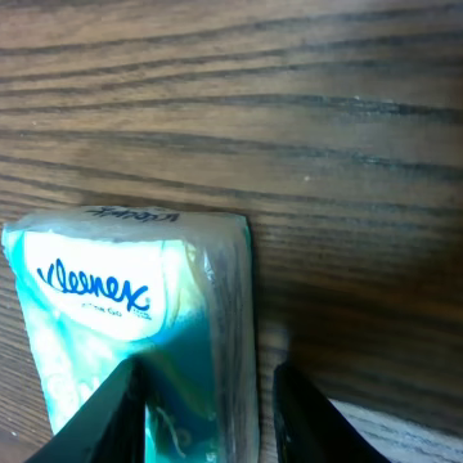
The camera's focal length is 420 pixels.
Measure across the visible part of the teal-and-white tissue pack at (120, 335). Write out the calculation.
Actual size ≈ 5.7 cm
Opposite edges: (30, 340), (253, 330)
Apparent size = √((253 − 30)² + (340 − 330)²) = 223 px
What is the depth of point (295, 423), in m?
0.072
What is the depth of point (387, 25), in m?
0.070
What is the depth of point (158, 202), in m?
0.103
